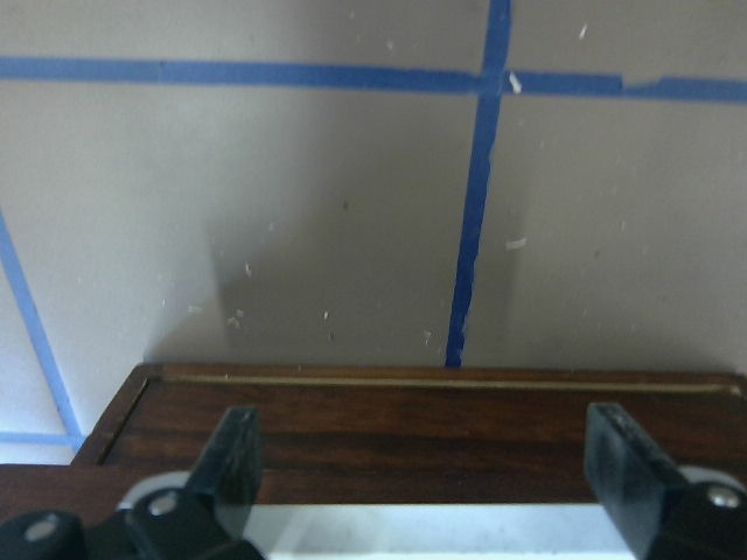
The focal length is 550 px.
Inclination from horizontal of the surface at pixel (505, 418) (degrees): 87
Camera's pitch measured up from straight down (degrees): 31
